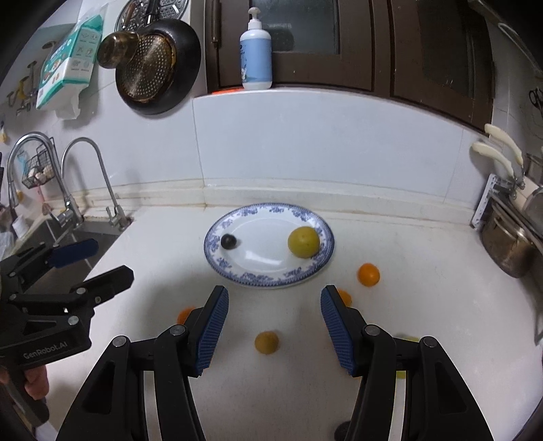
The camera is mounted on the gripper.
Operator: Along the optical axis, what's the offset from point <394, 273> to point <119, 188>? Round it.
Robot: 18 cm
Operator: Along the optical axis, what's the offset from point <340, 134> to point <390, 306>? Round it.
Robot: -11 cm
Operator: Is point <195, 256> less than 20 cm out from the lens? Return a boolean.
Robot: false
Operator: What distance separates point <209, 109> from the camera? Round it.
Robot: 35 cm
